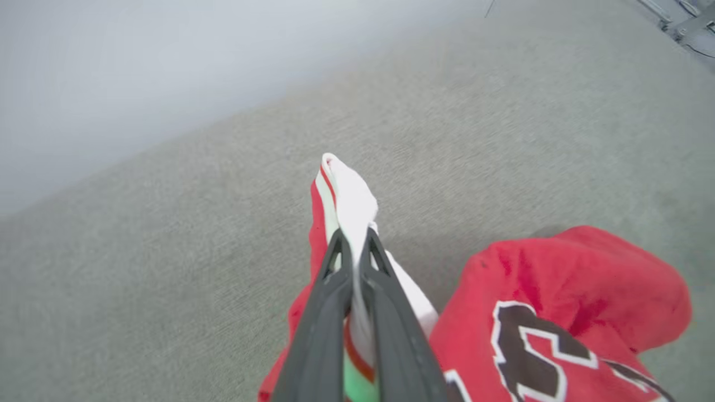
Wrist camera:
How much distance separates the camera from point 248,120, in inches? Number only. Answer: 10.7
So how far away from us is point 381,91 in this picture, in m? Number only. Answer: 0.294
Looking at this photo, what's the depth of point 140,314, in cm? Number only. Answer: 19.3
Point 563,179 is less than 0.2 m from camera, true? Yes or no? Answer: No
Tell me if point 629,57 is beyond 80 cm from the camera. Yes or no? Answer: No
